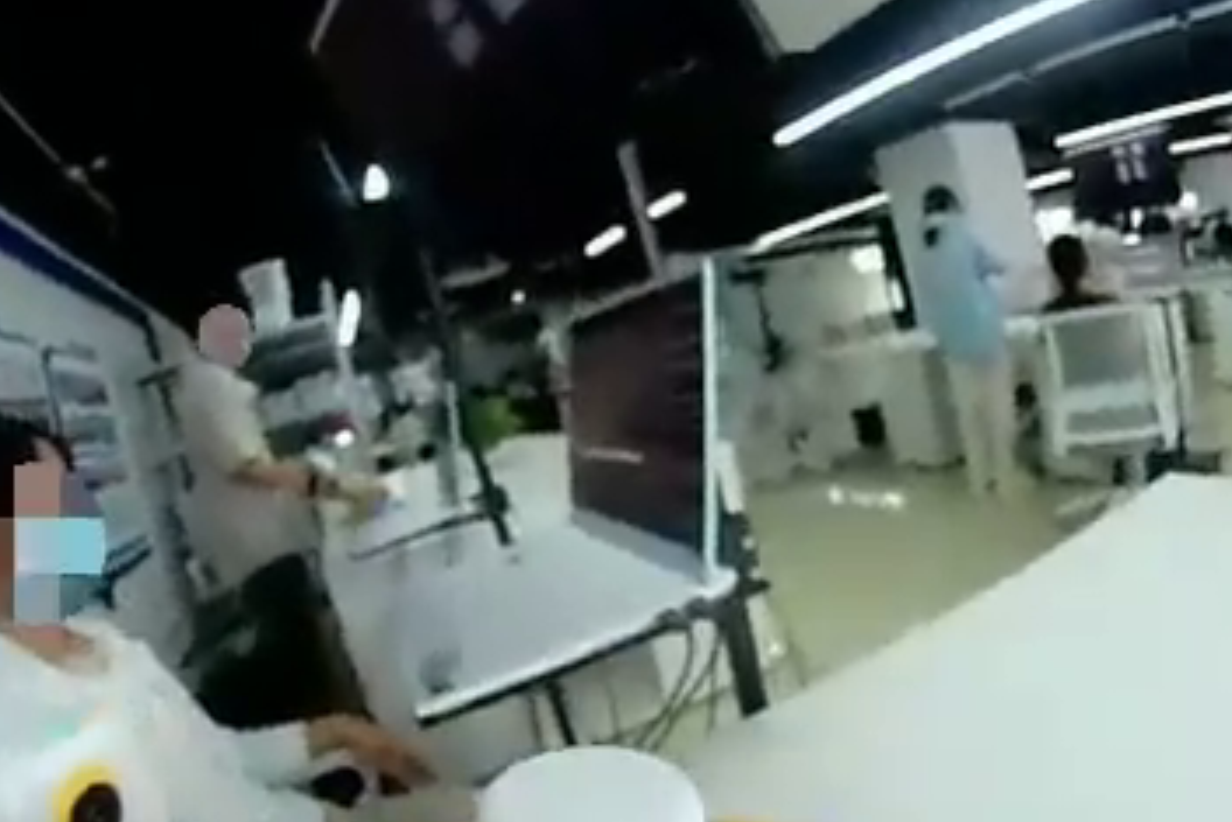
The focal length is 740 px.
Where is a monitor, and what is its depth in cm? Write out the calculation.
Location: (642, 355)
Edges: (640, 288), (640, 543)
Apparent size = 543 − 288 = 255 px
Actual size ≈ 23.2 cm
Distance from the camera = focal length × actual size ÷ apparent size = 740 × 23.2 ÷ 255 = 67.3 cm
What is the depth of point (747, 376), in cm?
503.4
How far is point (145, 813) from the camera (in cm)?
17.7
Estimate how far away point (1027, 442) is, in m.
3.317
